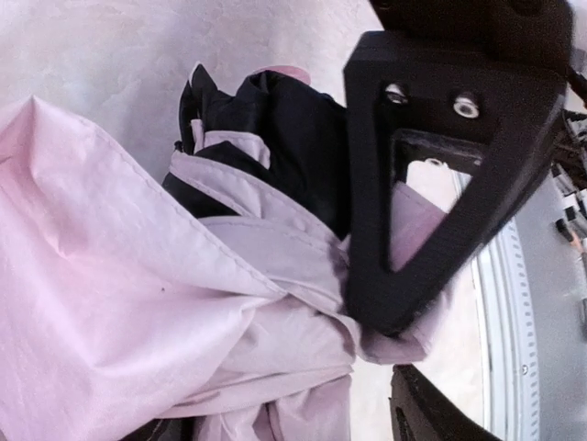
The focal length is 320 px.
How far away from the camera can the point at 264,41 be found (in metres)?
0.216

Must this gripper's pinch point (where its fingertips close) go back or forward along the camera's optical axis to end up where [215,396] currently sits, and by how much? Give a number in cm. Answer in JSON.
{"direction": "back", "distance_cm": 2.6}

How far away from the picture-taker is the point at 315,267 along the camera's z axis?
8.4 centimetres

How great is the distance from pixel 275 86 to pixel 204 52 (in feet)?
0.371

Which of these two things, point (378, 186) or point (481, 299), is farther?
point (481, 299)

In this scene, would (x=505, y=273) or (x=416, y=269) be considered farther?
(x=505, y=273)

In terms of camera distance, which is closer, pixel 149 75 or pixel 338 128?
pixel 338 128

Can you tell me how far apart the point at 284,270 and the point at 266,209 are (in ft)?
0.057

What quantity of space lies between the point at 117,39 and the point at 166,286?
16.6 cm

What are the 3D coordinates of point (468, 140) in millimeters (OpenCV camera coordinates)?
(49, -23, 81)

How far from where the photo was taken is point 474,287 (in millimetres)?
237

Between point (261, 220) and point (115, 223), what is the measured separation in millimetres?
38

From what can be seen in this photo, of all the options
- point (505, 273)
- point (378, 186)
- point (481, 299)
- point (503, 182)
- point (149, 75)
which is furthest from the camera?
point (505, 273)

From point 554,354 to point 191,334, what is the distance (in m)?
0.438

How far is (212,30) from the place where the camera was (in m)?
0.194

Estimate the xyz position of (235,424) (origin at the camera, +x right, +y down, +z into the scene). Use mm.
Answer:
(-15, 51, 70)

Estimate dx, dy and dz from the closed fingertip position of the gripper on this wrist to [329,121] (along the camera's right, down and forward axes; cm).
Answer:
(1.0, -8.2, 0.6)

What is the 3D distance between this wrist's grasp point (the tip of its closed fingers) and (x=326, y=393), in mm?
17

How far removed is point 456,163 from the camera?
9.3 centimetres

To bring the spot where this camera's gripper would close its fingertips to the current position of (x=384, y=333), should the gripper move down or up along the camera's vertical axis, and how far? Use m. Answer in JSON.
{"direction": "up", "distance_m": 0.021}

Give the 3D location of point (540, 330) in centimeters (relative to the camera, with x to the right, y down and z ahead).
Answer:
(28.3, 12.6, 28.3)

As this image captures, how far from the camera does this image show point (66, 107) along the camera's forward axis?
12.5 cm

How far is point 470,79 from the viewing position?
2.73 inches

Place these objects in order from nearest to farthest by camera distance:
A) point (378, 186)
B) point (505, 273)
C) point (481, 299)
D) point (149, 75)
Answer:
point (378, 186) < point (149, 75) < point (481, 299) < point (505, 273)

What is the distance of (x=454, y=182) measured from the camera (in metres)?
0.279

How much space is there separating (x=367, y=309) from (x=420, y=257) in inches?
0.75

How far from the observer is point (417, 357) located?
2.95 inches
